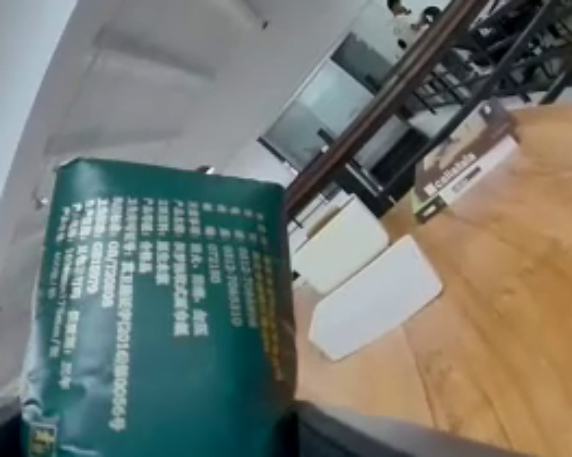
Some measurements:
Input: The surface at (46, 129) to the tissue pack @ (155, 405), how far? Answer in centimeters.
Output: about 189.5 centimeters
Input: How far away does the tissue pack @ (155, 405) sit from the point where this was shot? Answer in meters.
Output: about 0.066 meters
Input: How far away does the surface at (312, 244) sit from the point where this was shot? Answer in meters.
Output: about 0.810 meters
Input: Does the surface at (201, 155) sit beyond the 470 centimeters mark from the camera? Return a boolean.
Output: true
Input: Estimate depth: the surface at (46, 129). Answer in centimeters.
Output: about 140.0 centimeters
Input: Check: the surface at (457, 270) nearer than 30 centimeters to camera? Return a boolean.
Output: false
